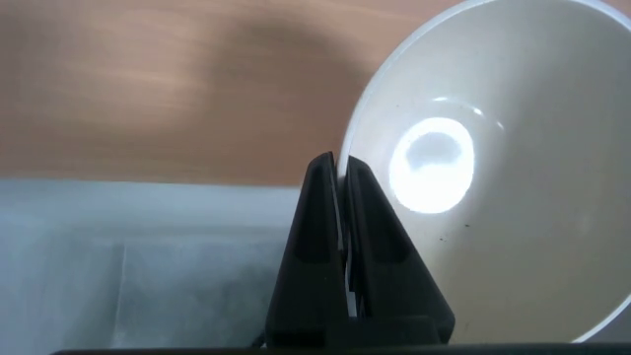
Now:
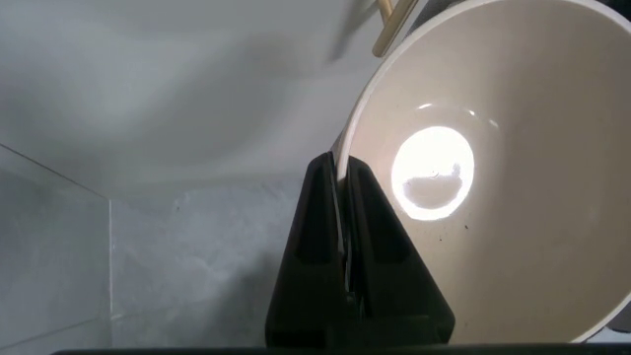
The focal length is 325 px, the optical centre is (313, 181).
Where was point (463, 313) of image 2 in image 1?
out of view
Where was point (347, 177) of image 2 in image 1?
on the gripper
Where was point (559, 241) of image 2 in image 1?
out of view
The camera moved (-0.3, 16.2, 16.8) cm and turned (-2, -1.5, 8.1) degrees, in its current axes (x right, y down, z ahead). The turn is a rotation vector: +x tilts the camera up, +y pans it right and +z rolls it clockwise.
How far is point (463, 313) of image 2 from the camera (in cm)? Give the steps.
In image 1: out of view, so can't triangulate
Depth ≈ 15.9 cm
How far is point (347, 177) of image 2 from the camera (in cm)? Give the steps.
In image 1: it moves with the camera, so can't triangulate
Depth ≈ 10.9 cm
